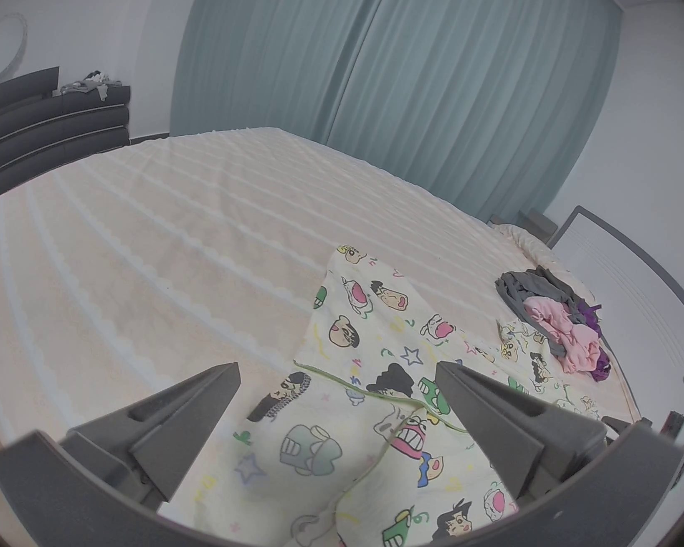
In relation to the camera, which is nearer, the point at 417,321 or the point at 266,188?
the point at 417,321

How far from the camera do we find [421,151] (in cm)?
126.8

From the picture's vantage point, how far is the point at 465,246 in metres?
0.651

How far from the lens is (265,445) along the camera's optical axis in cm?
13.1

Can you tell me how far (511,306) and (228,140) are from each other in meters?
1.033

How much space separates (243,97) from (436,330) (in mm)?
1904

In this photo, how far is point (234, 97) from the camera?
48.94 inches

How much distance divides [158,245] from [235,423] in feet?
0.772

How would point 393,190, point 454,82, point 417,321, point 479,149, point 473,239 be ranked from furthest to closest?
point 479,149
point 454,82
point 393,190
point 473,239
point 417,321

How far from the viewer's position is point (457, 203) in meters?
1.412

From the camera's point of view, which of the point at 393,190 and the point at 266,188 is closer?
the point at 266,188

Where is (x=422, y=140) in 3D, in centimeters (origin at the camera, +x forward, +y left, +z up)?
(122.4, -53.7, 86.5)

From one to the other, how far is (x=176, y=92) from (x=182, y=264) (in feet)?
7.596

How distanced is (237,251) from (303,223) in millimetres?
148

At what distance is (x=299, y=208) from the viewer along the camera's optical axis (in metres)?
0.428

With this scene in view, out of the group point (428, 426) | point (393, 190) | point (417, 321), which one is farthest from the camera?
point (393, 190)

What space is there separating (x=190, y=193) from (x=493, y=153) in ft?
5.486

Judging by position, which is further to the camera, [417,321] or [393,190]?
[393,190]

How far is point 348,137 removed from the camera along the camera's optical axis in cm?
131.1

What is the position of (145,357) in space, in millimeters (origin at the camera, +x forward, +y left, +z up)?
(139, 168, -76)

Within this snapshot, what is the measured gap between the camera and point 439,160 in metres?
1.272

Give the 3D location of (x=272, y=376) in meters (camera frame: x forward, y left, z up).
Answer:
(0.179, 0.061, -0.092)

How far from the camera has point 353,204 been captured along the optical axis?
0.551 meters
